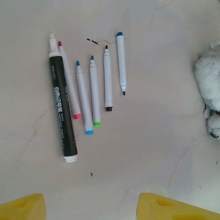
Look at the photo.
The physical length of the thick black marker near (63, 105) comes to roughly 0.141 m.
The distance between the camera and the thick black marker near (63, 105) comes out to 0.220 m.
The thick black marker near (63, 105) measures 0.015 m across.
